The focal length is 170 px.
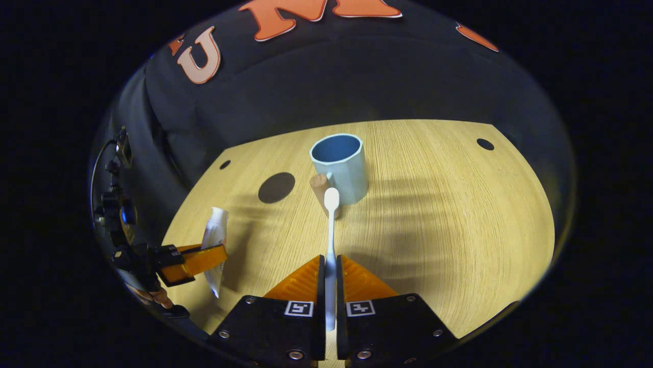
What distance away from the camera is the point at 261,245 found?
24.4 centimetres

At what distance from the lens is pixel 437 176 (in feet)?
0.812

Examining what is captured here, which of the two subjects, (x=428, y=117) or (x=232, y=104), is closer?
(x=428, y=117)

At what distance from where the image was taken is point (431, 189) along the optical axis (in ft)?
0.766

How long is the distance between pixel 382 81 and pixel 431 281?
0.463m

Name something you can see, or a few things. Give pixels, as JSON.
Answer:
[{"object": "white plastic toothbrush", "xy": [331, 240]}]

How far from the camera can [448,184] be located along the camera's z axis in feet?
0.749

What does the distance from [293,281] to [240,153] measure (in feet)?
1.873

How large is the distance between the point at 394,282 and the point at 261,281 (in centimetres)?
18.9

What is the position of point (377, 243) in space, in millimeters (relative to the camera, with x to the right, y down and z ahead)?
(66, 83, 203)

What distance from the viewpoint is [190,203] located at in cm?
40.9

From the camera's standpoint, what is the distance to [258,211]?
0.981 ft

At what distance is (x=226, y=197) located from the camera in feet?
1.197

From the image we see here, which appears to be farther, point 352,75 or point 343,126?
point 343,126

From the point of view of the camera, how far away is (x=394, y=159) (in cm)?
30.6

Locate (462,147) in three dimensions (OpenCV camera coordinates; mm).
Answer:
(312, -110, 275)

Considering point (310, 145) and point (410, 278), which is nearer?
point (410, 278)

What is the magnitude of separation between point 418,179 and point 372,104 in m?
0.275
